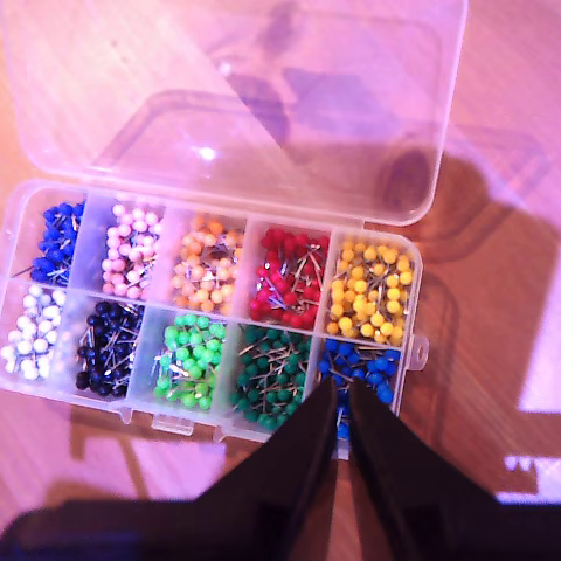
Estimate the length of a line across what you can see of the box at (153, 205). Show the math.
Physical span ≈ 13.4 cm
Edges: (12, 195), (407, 224)
Span in the image = √((407 − 12)² + (224 − 195)²) = 396 px
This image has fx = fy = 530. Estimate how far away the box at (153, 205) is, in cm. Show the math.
Depth = focal length × physical span ÷ span in the image = 530 × 13.4 ÷ 396 = 17.9 cm
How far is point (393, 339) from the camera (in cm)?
15.4
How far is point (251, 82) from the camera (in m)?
0.177
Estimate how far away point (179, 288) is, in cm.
15.9
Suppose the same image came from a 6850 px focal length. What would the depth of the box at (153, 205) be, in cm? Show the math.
Depth = focal length × physical span ÷ span in the image = 6850 × 13.4 ÷ 396 = 231.8 cm
